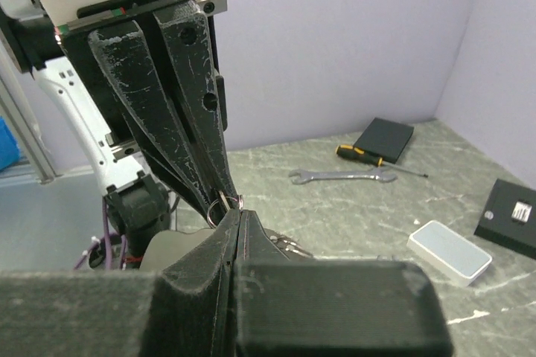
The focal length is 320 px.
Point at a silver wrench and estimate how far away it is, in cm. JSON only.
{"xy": [376, 174], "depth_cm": 69.5}
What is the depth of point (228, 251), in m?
0.093
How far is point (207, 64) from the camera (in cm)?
15.4
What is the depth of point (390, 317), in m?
0.030
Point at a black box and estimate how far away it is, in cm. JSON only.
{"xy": [520, 212], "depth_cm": 56.0}
